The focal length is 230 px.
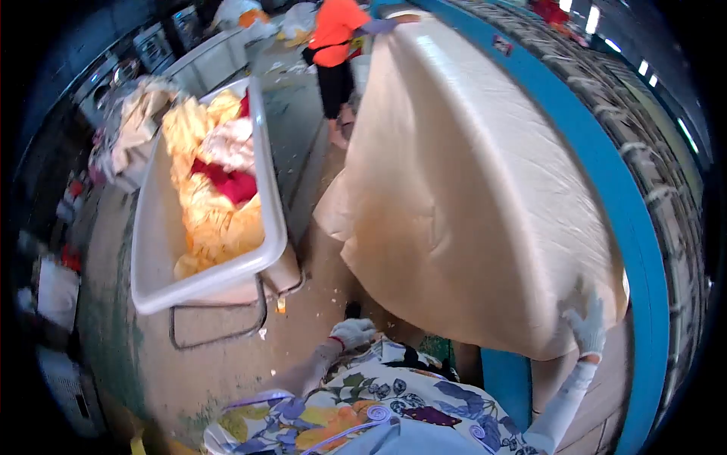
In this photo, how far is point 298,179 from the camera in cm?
170.8

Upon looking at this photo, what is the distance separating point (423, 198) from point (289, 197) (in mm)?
958

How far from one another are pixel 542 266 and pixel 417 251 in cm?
99.1

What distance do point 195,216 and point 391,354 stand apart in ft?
3.372

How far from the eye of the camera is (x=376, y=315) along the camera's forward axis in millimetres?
1298

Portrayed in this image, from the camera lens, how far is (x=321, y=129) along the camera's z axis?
75.13 inches

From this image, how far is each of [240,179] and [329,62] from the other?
903 mm

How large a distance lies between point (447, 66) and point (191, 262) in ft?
4.686

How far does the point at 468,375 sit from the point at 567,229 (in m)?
1.414

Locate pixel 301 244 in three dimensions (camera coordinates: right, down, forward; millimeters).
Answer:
(-440, 146, 1540)

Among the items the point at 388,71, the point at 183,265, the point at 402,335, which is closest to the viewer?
the point at 183,265

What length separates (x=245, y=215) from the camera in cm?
93.2

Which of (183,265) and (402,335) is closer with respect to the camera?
(183,265)

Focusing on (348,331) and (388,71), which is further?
(388,71)

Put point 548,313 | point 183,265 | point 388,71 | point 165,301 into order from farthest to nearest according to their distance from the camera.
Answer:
point 388,71 → point 183,265 → point 165,301 → point 548,313

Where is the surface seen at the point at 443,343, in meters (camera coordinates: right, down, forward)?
(0.472, 0.734, 1.230)

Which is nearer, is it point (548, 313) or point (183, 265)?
point (548, 313)

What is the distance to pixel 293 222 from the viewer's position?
5.166 feet

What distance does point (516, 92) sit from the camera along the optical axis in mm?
616

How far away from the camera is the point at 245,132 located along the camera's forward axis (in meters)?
1.038

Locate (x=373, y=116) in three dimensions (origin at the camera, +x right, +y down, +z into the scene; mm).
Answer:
(53, -767, 1557)

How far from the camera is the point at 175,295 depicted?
0.596m

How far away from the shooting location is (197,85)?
200.7 centimetres
